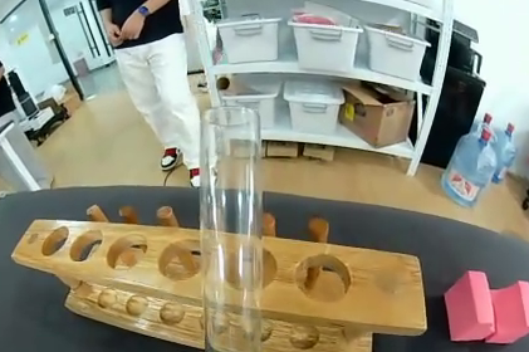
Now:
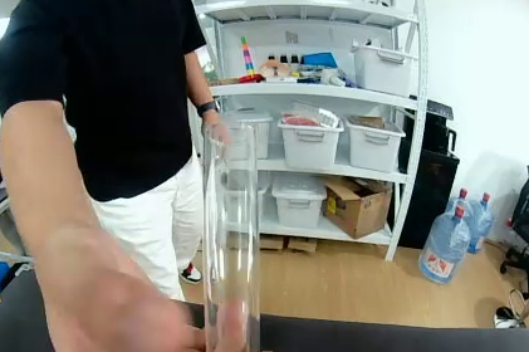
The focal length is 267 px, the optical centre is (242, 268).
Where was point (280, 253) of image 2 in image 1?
[295, 161]
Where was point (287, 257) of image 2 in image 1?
[302, 165]
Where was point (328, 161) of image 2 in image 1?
[346, 63]
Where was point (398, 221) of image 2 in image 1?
[421, 137]
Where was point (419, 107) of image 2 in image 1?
[444, 20]
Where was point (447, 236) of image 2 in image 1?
[474, 158]
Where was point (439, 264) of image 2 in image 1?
[464, 185]
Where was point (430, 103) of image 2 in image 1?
[455, 21]
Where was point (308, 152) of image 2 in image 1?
[324, 52]
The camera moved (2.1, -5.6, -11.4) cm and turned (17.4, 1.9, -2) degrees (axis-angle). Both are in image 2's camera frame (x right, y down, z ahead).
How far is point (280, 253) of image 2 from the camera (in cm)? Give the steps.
In image 1: (295, 161)
Lens distortion: too large to triangulate
Depth by eye ≈ 165.2 cm
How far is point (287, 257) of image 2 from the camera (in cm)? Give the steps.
In image 1: (302, 165)
Lens distortion: too large to triangulate
Depth by eye ≈ 162.3 cm
